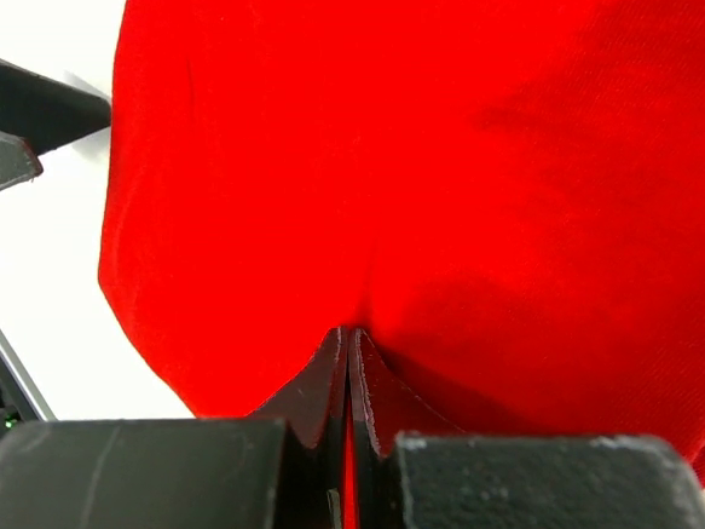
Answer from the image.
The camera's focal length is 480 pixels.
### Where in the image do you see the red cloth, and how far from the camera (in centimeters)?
(441, 143), 11.9 centimetres

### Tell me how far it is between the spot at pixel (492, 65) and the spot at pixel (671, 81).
~3.5 centimetres

